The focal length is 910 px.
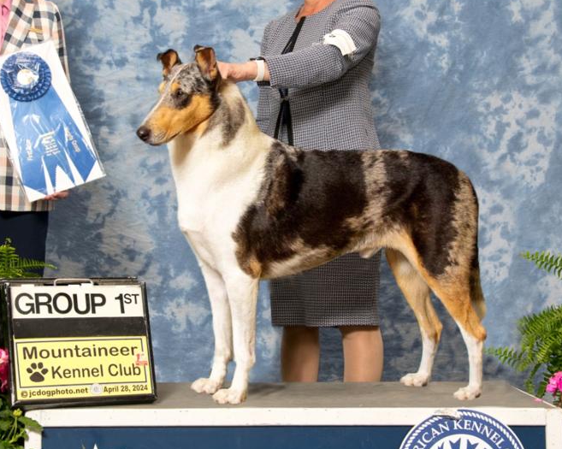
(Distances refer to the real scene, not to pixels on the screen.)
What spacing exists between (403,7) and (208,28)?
38.2 inches

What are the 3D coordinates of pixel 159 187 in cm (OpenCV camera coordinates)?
(-61, -18, 454)

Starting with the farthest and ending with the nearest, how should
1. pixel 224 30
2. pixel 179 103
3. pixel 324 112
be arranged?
pixel 224 30, pixel 324 112, pixel 179 103

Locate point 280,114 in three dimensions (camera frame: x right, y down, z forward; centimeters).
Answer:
(0, -44, 361)

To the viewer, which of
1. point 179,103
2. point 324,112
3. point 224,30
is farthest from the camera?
point 224,30

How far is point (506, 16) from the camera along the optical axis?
4.61m

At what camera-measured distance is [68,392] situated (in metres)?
2.75

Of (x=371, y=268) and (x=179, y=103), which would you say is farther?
(x=371, y=268)

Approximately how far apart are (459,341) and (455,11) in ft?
5.43

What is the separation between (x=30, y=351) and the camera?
274cm

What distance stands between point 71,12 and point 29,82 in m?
1.35

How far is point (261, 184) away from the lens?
2.93 meters

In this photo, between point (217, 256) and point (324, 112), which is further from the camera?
point (324, 112)

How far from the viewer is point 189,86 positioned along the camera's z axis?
9.12 ft

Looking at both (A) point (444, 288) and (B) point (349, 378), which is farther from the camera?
(B) point (349, 378)

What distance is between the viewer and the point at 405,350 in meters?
4.67

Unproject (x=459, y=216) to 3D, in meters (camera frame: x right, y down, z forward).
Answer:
(0.59, -0.03, 3.05)

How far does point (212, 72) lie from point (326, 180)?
1.76 ft

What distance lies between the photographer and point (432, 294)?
4.70 metres

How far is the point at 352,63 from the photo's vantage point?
332 centimetres

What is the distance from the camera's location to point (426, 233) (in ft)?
9.99

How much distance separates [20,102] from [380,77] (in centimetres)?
199

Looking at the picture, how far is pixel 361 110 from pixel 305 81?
43 cm
